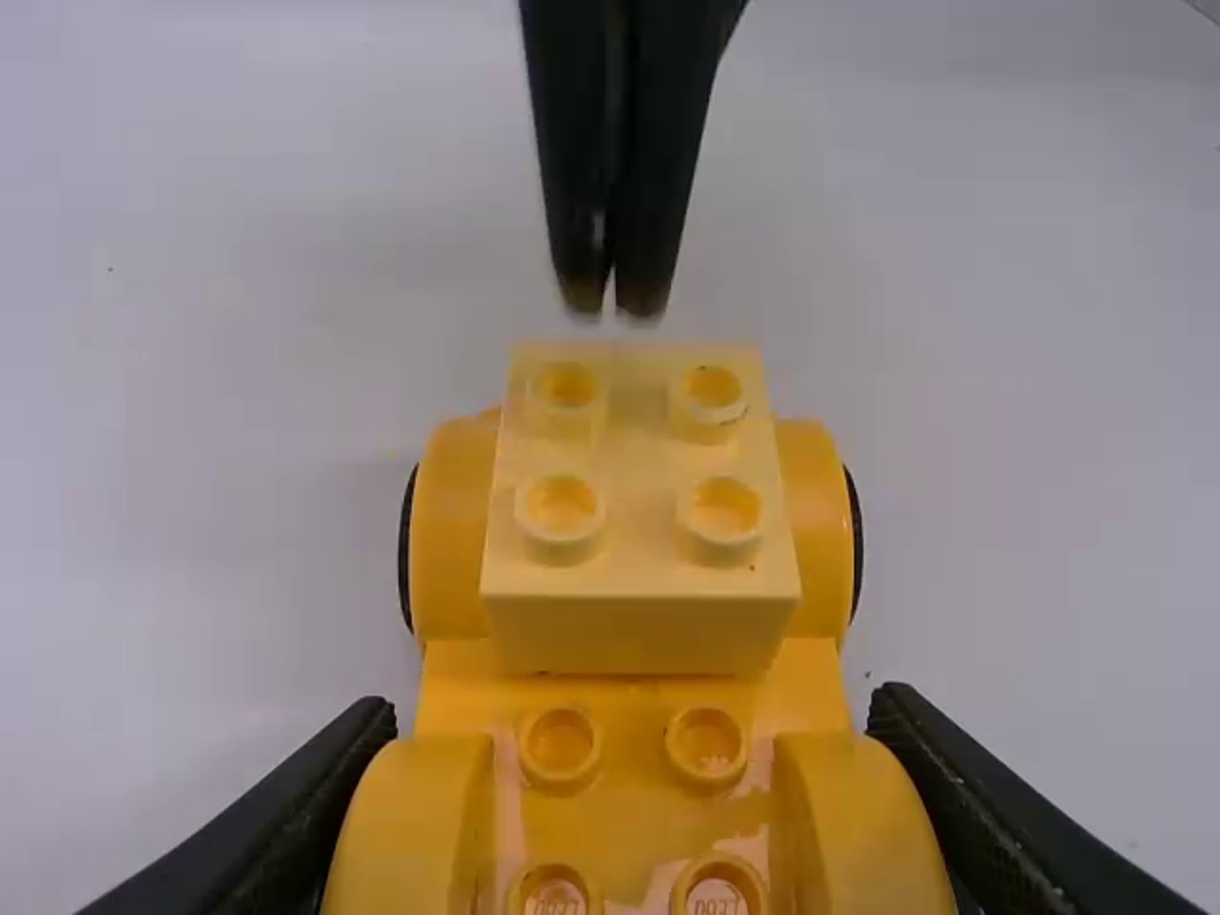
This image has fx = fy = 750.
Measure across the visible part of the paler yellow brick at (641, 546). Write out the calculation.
True span ~ 4.0 cm
Edges: (641, 344), (641, 673)
Span in the image = 673 - 344 = 329 px
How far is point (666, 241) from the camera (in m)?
0.062
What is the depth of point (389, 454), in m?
0.137
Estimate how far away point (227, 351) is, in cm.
15.4
